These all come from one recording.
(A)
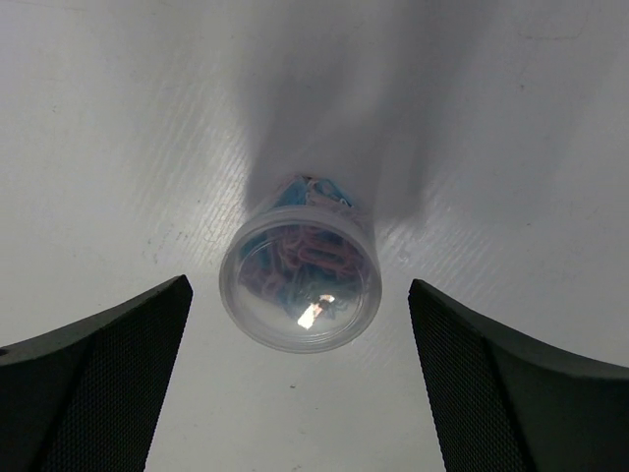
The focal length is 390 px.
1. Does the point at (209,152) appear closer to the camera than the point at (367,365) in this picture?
yes
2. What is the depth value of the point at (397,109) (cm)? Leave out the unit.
16
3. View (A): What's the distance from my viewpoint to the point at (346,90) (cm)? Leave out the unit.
16
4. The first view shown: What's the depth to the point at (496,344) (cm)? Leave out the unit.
8
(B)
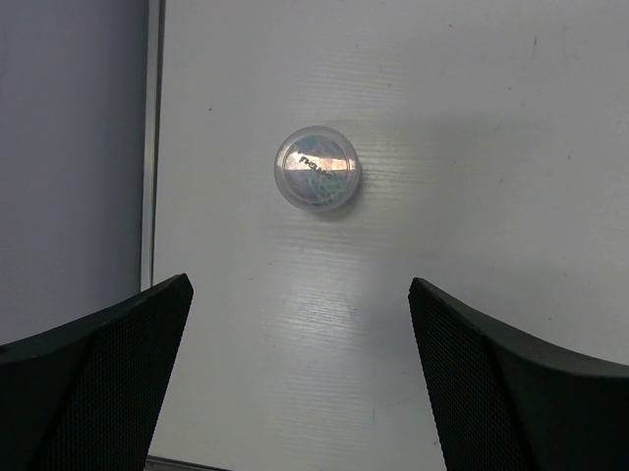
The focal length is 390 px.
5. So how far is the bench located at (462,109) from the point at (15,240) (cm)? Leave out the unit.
34
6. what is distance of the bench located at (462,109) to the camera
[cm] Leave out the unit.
30
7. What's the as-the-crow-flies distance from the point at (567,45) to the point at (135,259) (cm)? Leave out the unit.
40
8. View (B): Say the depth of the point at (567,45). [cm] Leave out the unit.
28
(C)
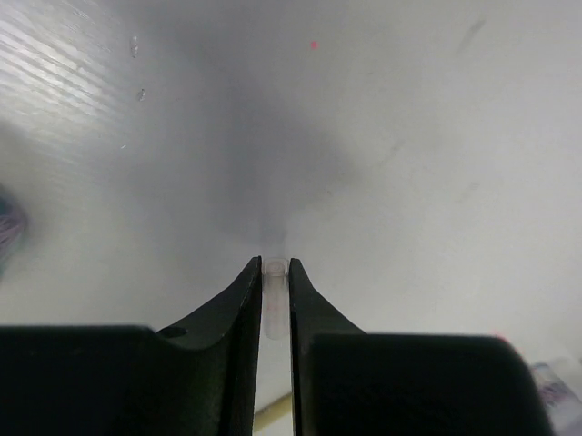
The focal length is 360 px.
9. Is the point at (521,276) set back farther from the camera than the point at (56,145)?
yes
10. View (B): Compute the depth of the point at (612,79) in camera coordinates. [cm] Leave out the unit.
28
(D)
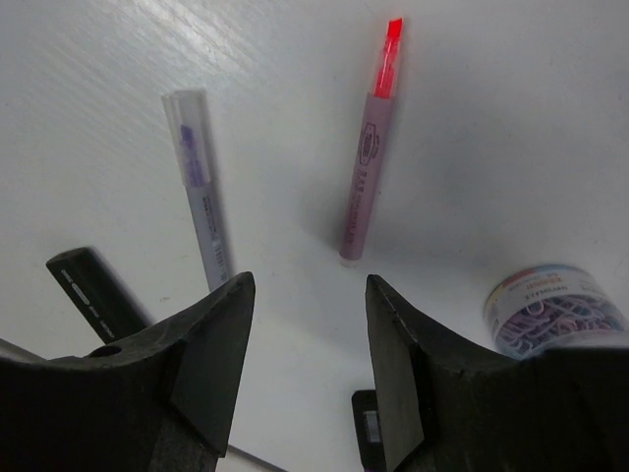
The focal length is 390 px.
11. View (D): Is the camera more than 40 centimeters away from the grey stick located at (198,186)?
no
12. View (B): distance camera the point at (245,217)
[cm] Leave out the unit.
33
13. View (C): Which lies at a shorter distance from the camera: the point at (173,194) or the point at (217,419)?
point at (217,419)
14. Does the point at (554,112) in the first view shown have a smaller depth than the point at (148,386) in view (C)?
no
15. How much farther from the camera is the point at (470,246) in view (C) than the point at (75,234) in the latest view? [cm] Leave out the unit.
4
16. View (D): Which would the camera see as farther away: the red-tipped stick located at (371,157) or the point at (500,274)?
point at (500,274)
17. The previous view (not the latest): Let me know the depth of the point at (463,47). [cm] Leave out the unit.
15
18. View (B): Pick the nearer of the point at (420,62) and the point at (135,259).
point at (420,62)
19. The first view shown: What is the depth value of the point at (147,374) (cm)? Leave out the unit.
11
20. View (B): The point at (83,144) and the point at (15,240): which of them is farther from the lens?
point at (83,144)
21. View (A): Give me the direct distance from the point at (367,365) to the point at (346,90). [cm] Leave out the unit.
15
